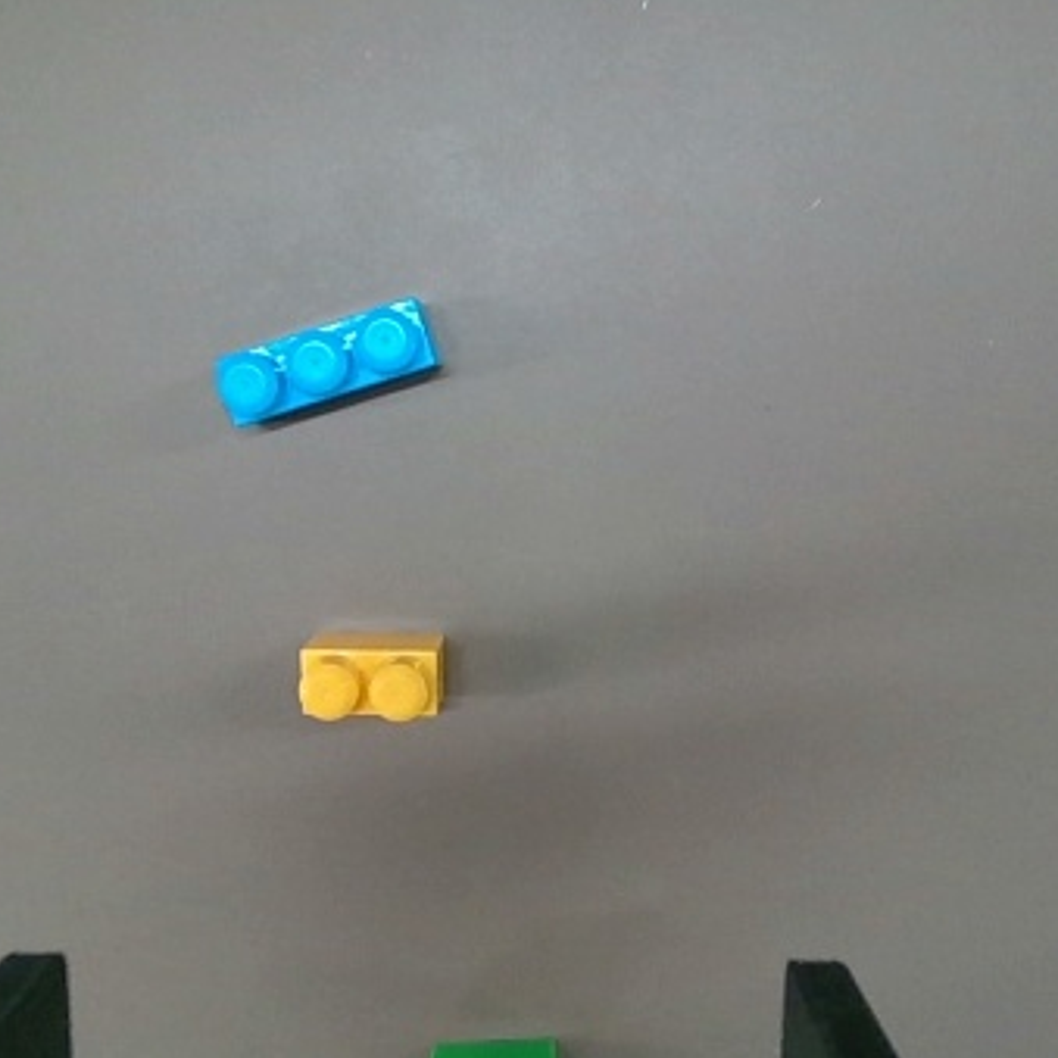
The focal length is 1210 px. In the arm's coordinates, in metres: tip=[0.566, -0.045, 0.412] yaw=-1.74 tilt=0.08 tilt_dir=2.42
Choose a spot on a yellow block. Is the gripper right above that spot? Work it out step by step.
Yellow block: at (351, 672)
Where the gripper would land: (524, 522)
Offset right in the picture ≈ -0.078 m
Offset up in the picture ≈ -0.060 m
Picture right, in the arm's axes = (cos(yaw), sin(yaw)) = (cos(-1.74), sin(-1.74)) = (-0.168, -0.986)
Picture up, in the arm's axes = (-sin(yaw), cos(yaw)) = (0.986, -0.168)
Move = offset right · picture right + offset up · picture up = -0.078 · (-0.168, -0.986) + (-0.060) · (0.986, -0.168) = (-0.046, 0.087) m
Target = tip + move = (0.566, -0.045) + (-0.046, 0.087) = (0.520, 0.042) m
Length of the move = √((-0.046)² + 0.087²) = 0.098 m
Lined up (within 0.02 m)? 0.098 ≥ 0.02, so no
